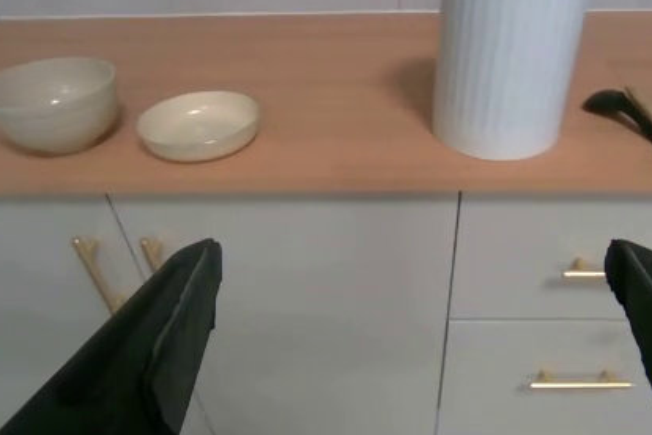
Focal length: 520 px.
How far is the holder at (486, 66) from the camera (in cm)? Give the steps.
Physical span ≈ 12.7 cm
Edges: (437, 63), (573, 74)
Span in pixels = √((573 − 437)² + (74 − 63)²) = 136 px
Distance = focal length × physical span ÷ span in pixels = 520 × 12.7 ÷ 136 = 48.6 cm
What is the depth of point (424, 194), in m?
0.524
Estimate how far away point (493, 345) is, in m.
0.695
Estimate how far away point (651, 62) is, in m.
0.708
